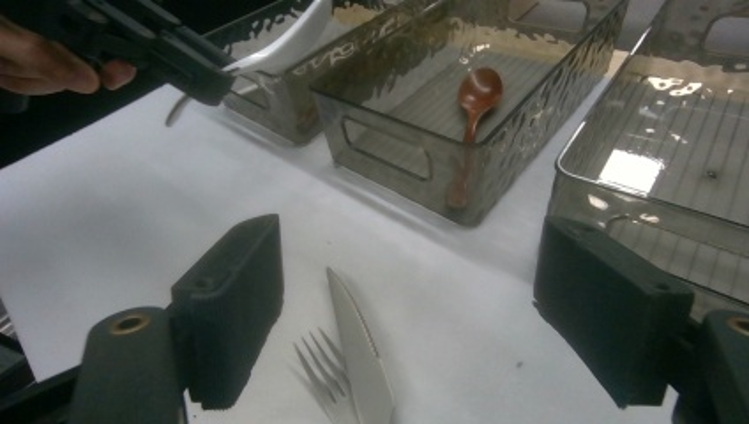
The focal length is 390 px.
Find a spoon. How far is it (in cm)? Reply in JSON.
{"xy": [483, 89], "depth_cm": 35.6}
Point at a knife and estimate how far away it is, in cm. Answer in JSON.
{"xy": [364, 370], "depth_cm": 20.7}
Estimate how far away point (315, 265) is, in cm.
27.8
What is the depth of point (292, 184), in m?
0.342
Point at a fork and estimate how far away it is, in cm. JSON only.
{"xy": [324, 366], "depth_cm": 22.7}
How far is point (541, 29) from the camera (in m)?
0.406
